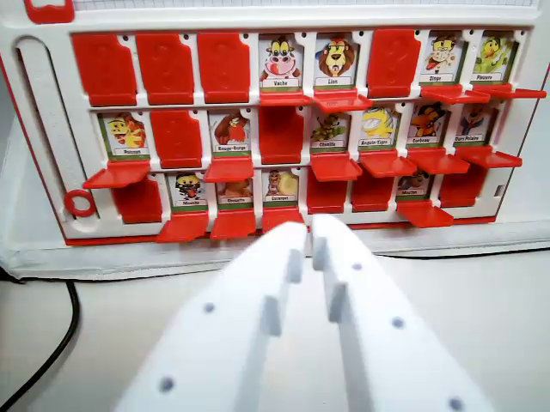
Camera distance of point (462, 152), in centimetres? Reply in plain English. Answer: Measured from the camera, point (462, 152) is 19 centimetres away.
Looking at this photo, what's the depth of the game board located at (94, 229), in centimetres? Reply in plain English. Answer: In this image, the depth of the game board located at (94, 229) is roughly 21 centimetres.
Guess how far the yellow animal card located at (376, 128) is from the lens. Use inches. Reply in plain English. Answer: Seen from the camera, the yellow animal card located at (376, 128) lies at a depth of 8 inches.
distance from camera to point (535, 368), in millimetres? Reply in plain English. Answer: Measured from the camera, point (535, 368) is 201 millimetres away.
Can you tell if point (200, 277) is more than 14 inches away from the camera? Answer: No
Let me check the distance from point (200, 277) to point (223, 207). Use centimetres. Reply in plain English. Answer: As the crow flies, point (200, 277) to point (223, 207) is 6 centimetres.
